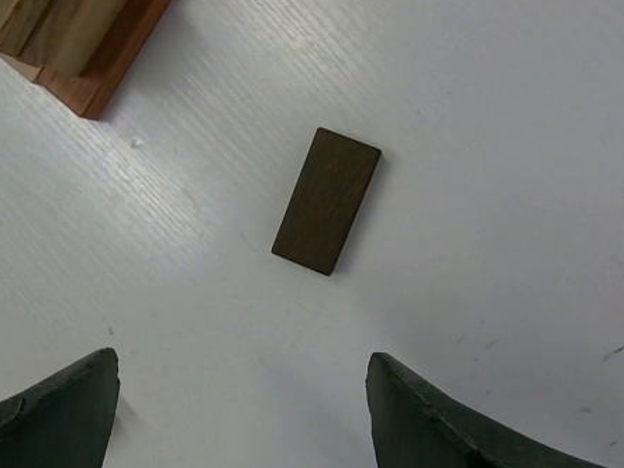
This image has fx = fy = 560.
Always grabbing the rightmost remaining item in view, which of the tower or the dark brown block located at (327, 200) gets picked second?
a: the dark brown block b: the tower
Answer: b
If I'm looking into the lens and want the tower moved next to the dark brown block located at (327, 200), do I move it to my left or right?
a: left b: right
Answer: a
